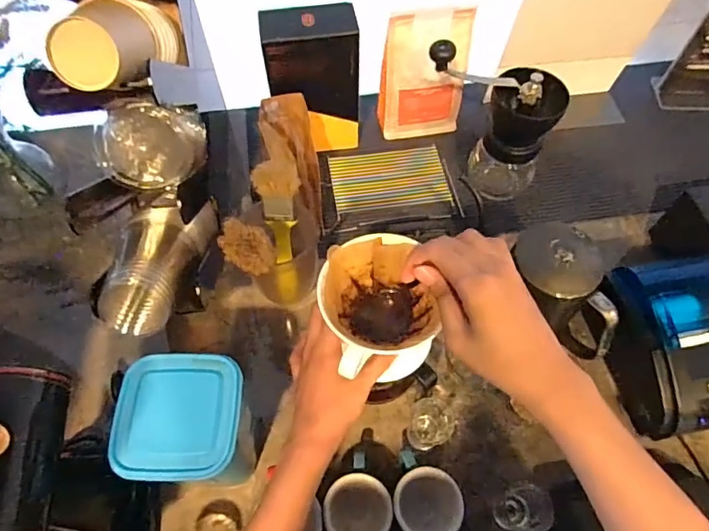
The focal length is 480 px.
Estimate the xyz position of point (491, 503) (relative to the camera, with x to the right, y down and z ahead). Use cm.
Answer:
(14.1, 24.7, 49.7)

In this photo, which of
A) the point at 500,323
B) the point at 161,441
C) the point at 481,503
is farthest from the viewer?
the point at 481,503

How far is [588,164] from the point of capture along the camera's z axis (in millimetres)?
771

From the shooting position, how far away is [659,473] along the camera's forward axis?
321 millimetres

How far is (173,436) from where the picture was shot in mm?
380

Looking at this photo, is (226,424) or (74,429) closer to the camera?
(226,424)

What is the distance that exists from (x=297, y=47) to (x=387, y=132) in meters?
0.20

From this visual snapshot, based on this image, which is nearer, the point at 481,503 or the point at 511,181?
the point at 481,503

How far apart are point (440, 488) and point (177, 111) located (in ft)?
1.54

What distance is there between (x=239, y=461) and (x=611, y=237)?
0.54 meters

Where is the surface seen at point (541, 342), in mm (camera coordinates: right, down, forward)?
(127, 52, 328)

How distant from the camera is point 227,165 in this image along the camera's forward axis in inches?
29.46

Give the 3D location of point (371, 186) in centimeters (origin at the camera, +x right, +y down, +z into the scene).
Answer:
(2.3, -11.0, 67.6)

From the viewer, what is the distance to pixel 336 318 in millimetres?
417

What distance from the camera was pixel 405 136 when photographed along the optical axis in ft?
2.38

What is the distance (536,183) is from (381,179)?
0.694 feet

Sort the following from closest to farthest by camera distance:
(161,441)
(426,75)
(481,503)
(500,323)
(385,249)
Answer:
(500,323) < (161,441) < (385,249) < (481,503) < (426,75)

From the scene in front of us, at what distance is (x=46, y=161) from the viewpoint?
2.108ft

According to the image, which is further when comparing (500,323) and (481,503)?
(481,503)

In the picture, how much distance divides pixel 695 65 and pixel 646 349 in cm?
49.0

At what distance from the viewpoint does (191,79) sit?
2.305 feet

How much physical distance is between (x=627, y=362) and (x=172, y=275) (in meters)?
0.48

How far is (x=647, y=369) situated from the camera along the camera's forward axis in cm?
49.6
